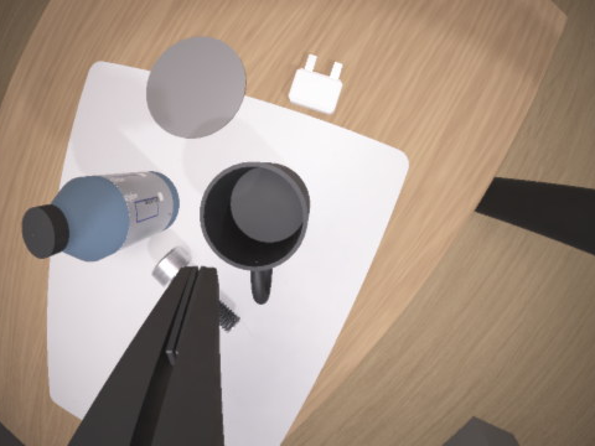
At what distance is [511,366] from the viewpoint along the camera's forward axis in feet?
3.880

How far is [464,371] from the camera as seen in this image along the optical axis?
3.923 ft

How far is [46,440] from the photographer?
0.383 m

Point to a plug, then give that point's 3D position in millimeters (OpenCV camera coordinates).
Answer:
[316, 88], at (16, -107, 251)

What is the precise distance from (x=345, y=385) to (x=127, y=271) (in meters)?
1.167

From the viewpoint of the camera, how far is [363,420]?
49.67 inches

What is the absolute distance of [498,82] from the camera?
25.4 cm

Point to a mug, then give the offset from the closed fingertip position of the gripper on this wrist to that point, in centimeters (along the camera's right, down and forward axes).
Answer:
(255, 219), offset (0.4, -2.3, 15.3)

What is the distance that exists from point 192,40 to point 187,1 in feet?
0.152

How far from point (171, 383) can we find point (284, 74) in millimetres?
254

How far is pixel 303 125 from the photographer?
27.3 centimetres

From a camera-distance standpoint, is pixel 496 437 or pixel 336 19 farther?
pixel 496 437

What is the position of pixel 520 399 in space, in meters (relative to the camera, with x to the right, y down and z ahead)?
(1.086, 0.845, 1.213)

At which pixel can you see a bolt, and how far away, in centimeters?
[170, 269], 26.4 centimeters

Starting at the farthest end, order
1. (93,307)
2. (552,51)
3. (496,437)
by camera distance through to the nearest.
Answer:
(496,437), (93,307), (552,51)

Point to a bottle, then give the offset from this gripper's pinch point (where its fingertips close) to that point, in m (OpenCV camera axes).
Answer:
(102,214), offset (-0.080, -0.026, 0.048)

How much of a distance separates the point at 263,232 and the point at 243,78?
134 millimetres

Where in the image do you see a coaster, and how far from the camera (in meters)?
(196,87), 0.268 meters

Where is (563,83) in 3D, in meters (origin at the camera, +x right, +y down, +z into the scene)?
(1.078, -0.555, 0.968)

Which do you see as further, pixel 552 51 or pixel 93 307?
pixel 93 307

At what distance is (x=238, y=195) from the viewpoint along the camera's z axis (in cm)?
28.3

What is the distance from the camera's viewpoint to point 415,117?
0.874 ft
